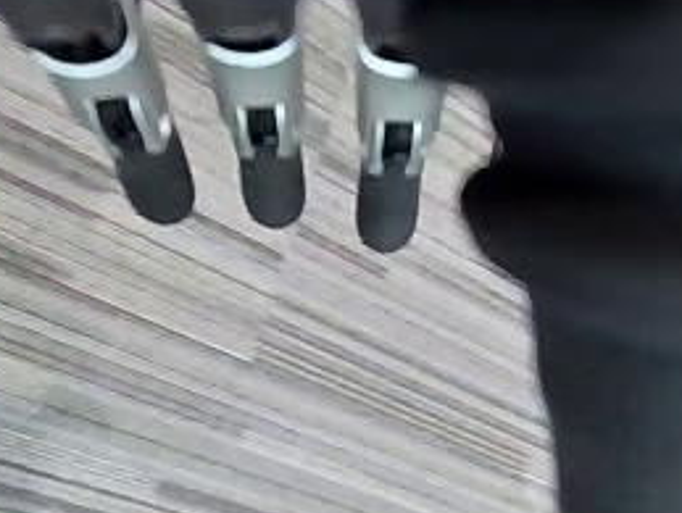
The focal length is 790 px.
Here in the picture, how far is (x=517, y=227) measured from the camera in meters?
0.074

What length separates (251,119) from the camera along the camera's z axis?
0.167m

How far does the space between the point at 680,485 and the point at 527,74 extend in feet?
0.140

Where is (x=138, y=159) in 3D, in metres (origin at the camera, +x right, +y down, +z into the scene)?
(-0.041, -0.019, 0.168)

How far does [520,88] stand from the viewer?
0.068 m

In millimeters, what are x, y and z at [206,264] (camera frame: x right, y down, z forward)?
(-94, 7, 562)

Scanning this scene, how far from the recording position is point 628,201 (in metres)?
0.068

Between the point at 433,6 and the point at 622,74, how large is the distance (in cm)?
1.9

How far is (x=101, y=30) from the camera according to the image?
0.124 meters

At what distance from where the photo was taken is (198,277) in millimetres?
558

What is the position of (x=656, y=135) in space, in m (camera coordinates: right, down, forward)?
(0.024, -0.009, 0.063)

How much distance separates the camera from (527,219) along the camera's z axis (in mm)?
73

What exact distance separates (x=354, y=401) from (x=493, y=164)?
53.8cm

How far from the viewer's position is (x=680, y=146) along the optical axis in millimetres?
63

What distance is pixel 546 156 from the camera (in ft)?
0.236
